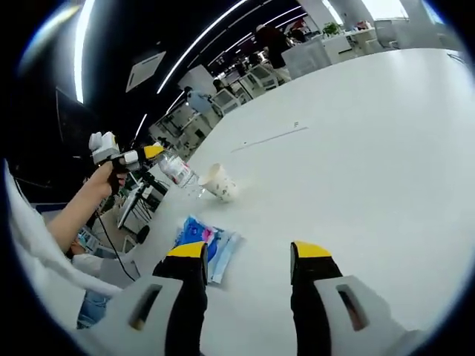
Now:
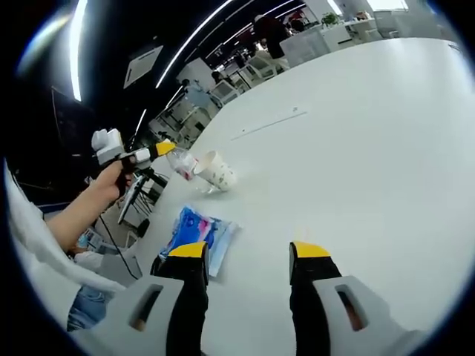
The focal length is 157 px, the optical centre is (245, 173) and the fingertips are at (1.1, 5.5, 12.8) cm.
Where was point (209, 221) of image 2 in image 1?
[212, 231]
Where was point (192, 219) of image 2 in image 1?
[196, 229]
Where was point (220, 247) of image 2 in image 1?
[223, 256]
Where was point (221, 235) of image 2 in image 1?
[224, 245]
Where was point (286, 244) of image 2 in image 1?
[287, 245]
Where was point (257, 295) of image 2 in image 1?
[259, 301]
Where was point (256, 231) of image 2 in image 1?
[258, 241]
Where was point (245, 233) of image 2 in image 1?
[248, 243]
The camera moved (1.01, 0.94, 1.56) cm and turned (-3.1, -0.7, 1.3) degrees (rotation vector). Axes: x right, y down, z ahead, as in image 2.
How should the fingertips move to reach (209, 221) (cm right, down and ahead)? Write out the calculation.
In image 1: (212, 231)
Lens distortion: small
Without the rotation = (212, 231) rotated by (3.1, 0.7, -1.3) degrees = (216, 222)
Parallax in x = 216 − 209 = 7 px, too small to triangulate
Depth ≈ 29.4 cm
Right of the camera ≈ -7.2 cm
Down from the camera ≈ 9.6 cm
Offset = (right, down, depth) − fingertips = (-7.2, 9.6, 29.4) − (1.1, 5.5, 12.8) = (-8.3, 4.1, 16.6) cm
Is that point where the fingertips would close? no
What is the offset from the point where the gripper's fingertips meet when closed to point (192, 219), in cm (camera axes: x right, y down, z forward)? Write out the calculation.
In image 1: (196, 229)
Lens distortion: small
Without the rotation = (196, 229) rotated by (3.1, 0.7, -1.3) degrees = (200, 220)
Parallax in x = 200 − 192 = 8 px, too small to triangulate
Depth ≈ 31.1 cm
Right of the camera ≈ -11.2 cm
Down from the camera ≈ 9.9 cm
Offset = (right, down, depth) − fingertips = (-11.2, 9.9, 31.1) − (1.1, 5.5, 12.8) = (-12.3, 4.4, 18.3) cm
Is that point where the fingertips would close? no
